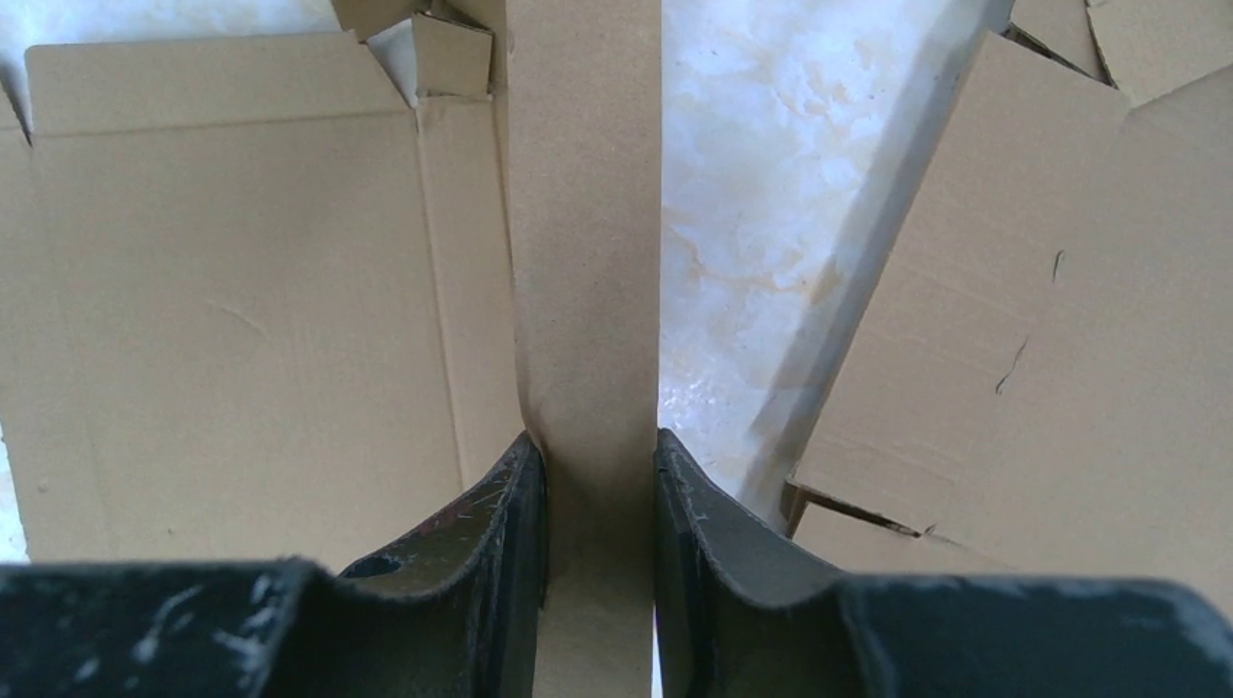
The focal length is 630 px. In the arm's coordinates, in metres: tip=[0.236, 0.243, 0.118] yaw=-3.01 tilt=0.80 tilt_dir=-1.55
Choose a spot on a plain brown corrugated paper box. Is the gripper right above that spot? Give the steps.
Plain brown corrugated paper box: pixel (1021, 432)
Where the gripper would land: (600, 440)
Offset right in the picture ≈ 0.169 m
Offset up in the picture ≈ -0.015 m
Picture right, in the arm's axes = (cos(yaw), sin(yaw)) = (cos(-3.01), sin(-3.01)) = (-0.991, -0.131)
Picture up, in the arm's axes = (-sin(yaw), cos(yaw)) = (0.131, -0.991)
Move = offset right * picture right + offset up * picture up = 0.169 * (-0.991, -0.131) + (-0.015) * (0.131, -0.991) = (-0.169, -0.007) m
Target = tip + move = (0.236, 0.243) + (-0.169, -0.007) = (0.067, 0.236) m
Distance to move = sqrt((-0.169)^2 + (-0.007)^2) = 0.169 m
Lined up (within 0.02 m)? 0.169 >= 0.02, so no
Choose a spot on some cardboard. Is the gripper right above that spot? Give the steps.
Cardboard: pixel (259, 396)
Where the gripper would land: (600, 440)
Offset right in the picture ≈ -0.119 m
Offset up in the picture ≈ -0.003 m
Picture right, in the arm's axes = (cos(yaw), sin(yaw)) = (cos(-3.01), sin(-3.01)) = (-0.991, -0.131)
Picture up, in the arm's axes = (-sin(yaw), cos(yaw)) = (0.131, -0.991)
Move = offset right * picture right + offset up * picture up = -0.119 * (-0.991, -0.131) + (-0.003) * (0.131, -0.991) = (0.118, 0.019) m
Target = tip + move = (0.236, 0.243) + (0.118, 0.019) = (0.354, 0.262) m
Distance to move = sqrt(0.118^2 + 0.019^2) = 0.120 m
Lined up (within 0.02 m)? 0.120 >= 0.02, so no
